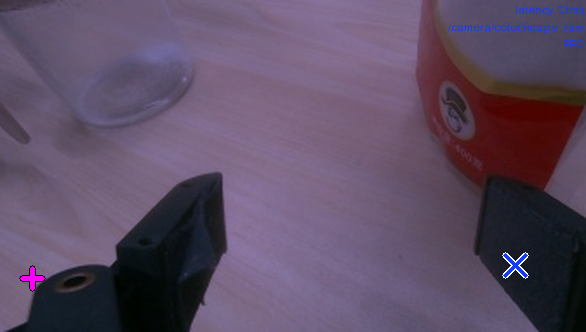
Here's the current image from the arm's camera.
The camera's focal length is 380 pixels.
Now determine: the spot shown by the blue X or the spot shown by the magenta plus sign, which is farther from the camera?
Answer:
the spot shown by the magenta plus sign
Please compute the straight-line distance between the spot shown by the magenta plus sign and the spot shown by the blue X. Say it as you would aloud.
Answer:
seven inches
